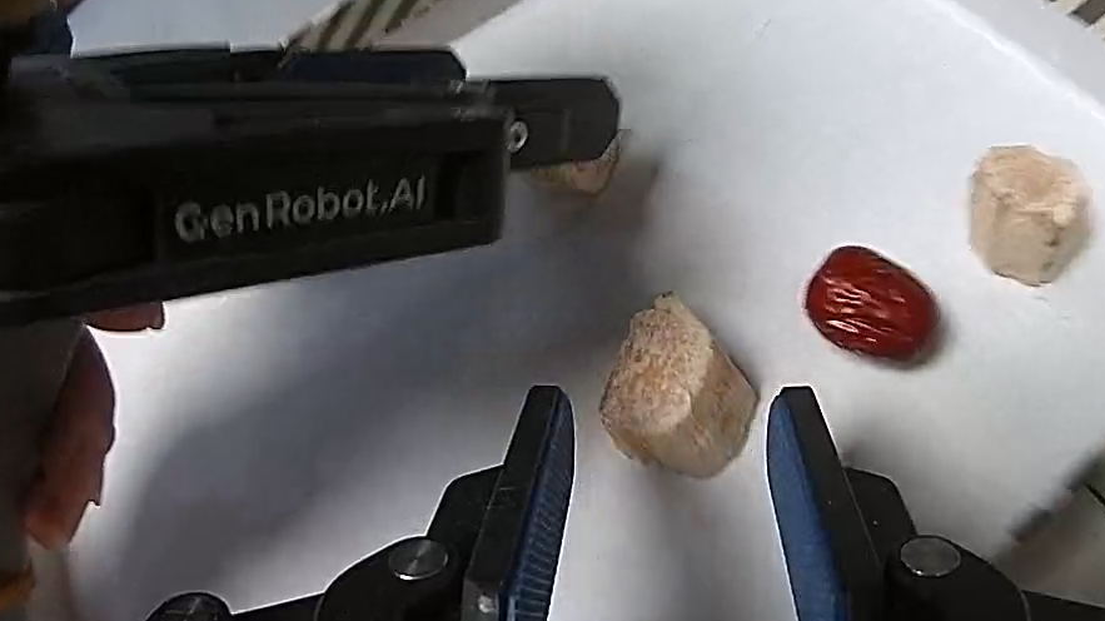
Question: When the red date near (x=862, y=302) is moved to the chunk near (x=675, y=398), does it go right or left in the photo?
Answer: Left.

Question: Answer down or up: on screen, which way is the chunk from the red date?
Answer: Down.

Question: Looking at this image, is the red date too wide for a gripper whose fingers open to 13 mm? Answer yes or no.
Answer: Yes.

